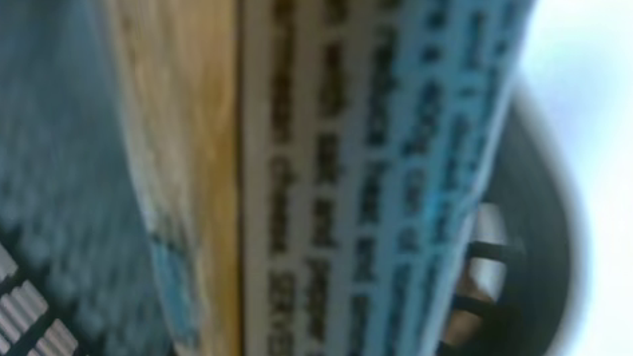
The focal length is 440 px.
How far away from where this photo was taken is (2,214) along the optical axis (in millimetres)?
329

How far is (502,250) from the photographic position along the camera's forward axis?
0.255 meters

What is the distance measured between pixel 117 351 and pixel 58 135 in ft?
0.612

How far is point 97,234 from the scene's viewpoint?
35.7 centimetres

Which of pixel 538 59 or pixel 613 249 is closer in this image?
pixel 538 59

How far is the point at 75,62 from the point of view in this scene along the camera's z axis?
36.3 cm

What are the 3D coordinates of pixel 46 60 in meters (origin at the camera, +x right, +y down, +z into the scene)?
(-0.225, -0.097, 0.355)

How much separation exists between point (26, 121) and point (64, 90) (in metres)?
0.039

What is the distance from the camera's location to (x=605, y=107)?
0.340 m

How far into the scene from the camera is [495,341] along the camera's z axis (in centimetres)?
23.2

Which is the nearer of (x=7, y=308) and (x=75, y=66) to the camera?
(x=7, y=308)

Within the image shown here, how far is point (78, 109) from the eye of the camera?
0.362 meters

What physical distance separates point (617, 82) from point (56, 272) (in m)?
0.454

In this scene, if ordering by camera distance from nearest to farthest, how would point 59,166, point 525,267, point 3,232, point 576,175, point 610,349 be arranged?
1. point 525,267
2. point 3,232
3. point 59,166
4. point 576,175
5. point 610,349

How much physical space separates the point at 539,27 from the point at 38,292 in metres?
0.437

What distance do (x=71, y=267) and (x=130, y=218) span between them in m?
0.060

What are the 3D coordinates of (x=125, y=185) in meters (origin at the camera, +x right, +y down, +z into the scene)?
(-0.166, 0.006, 0.371)

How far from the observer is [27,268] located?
12.83 inches

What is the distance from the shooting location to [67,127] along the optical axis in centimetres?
35.8

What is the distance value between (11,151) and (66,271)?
0.105 metres

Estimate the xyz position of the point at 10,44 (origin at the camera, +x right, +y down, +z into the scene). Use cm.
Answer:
(-24.8, -10.8, 34.4)

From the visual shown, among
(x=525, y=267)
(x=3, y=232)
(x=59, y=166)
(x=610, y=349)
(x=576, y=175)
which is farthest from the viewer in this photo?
(x=610, y=349)

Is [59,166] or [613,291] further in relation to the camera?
[613,291]
